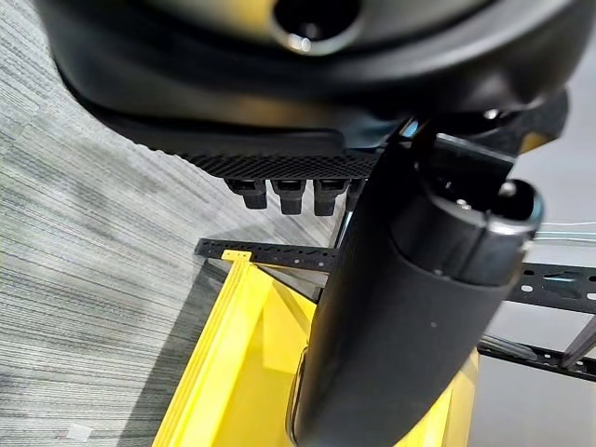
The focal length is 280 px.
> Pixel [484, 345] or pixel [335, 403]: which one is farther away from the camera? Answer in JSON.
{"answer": "pixel [484, 345]"}
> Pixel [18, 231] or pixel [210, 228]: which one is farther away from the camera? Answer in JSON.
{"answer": "pixel [210, 228]"}
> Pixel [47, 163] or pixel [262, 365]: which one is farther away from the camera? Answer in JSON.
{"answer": "pixel [262, 365]"}
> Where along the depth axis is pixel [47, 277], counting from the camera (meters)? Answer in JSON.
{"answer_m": 0.47}
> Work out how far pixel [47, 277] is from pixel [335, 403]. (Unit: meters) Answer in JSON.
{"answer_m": 0.58}
